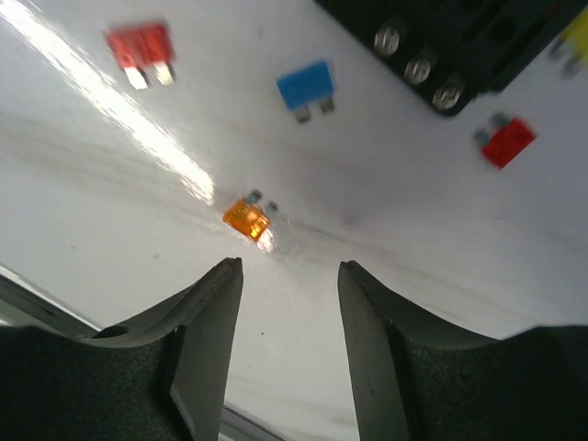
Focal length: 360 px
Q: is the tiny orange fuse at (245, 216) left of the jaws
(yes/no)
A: Yes
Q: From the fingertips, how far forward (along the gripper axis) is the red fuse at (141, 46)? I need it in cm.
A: Approx. 4.2 centimeters.
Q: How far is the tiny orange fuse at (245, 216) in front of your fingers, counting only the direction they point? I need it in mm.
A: 22 millimeters from the fingertips.
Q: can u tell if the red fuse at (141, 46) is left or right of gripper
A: Left, I think.
